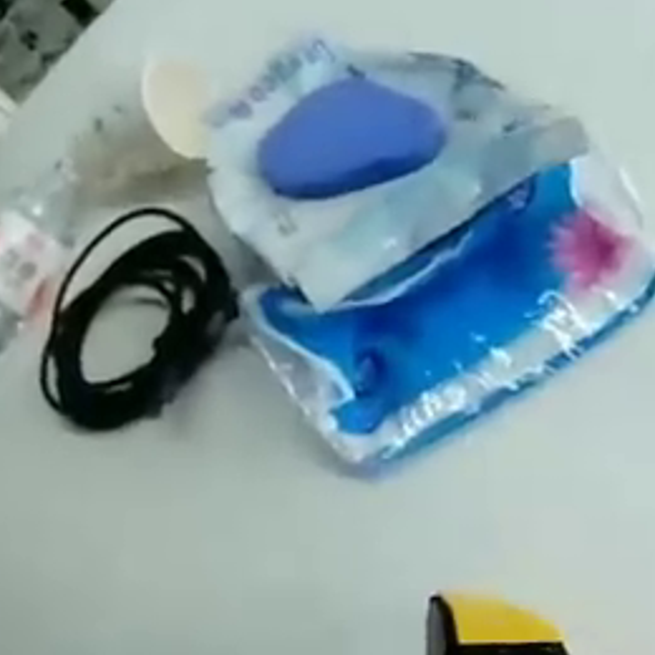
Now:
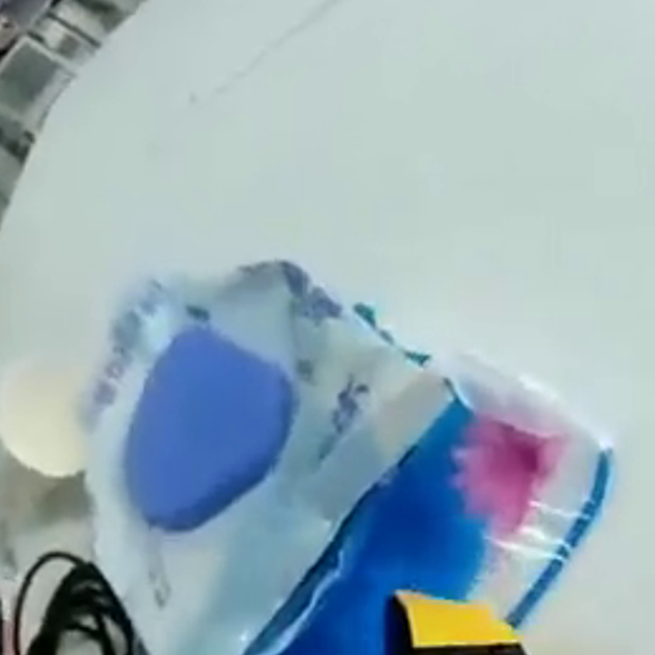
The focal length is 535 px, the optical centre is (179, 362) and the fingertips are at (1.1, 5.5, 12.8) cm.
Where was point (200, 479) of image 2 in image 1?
[340, 165]
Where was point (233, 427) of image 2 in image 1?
[383, 137]
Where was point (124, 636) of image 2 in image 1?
[197, 292]
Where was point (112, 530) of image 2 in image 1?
[233, 190]
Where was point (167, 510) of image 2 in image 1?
[299, 181]
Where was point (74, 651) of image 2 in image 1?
[123, 312]
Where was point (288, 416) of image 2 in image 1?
[442, 139]
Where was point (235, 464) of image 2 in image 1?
[382, 158]
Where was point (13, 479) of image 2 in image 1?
[129, 145]
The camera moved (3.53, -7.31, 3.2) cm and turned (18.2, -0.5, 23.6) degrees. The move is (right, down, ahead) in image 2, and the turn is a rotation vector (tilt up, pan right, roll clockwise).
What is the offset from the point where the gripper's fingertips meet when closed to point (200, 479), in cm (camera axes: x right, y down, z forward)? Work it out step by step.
In image 1: (340, 165)
Lens distortion: too large to triangulate
Estimated depth ≈ 17.0 cm
Right of the camera = (x - centre x) × depth / focal length = (200 - 179) × 17.0 / 535 = 0.7 cm
Down from the camera = (y - centre y) × depth / focal length = (479 - 362) × 17.0 / 535 = 3.7 cm
Offset = (right, down, depth) - fingertips = (0.7, 3.7, 17.0) - (1.1, 5.5, 12.8) = (-0.4, -1.8, 4.2) cm
Would closing now pinch that exact spot? no
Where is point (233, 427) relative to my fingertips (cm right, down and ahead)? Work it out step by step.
In image 1: (383, 137)
Lens distortion: too large to triangulate
Estimated depth ≈ 17.0 cm
Right of the camera = (x - centre x) × depth / focal length = (233 - 179) × 17.0 / 535 = 1.7 cm
Down from the camera = (y - centre y) × depth / focal length = (427 - 362) × 17.0 / 535 = 2.1 cm
Offset = (right, down, depth) - fingertips = (1.7, 2.1, 17.0) - (1.1, 5.5, 12.8) = (0.6, -3.4, 4.2) cm
Would closing now pinch that exact spot? no
